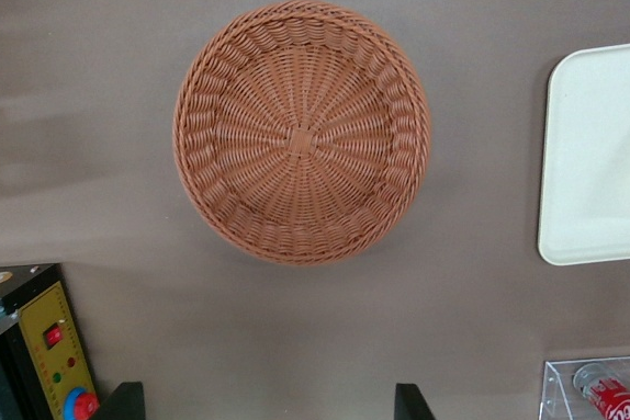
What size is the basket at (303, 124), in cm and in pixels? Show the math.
Real size ≈ 28.6 cm
Edges: (210, 42), (393, 225)
Size in pixels = √((393 - 210)² + (225 - 42)²) = 259 px
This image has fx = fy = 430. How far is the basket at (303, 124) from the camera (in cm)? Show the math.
Depth = focal length × real size / size in pixels = 430 × 28.6 / 259 = 47.5 cm
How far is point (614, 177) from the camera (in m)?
0.535
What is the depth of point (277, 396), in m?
0.674
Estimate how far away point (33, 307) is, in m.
0.542
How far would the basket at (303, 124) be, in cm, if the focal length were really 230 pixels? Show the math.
Depth = focal length × real size / size in pixels = 230 × 28.6 / 259 = 25.4 cm
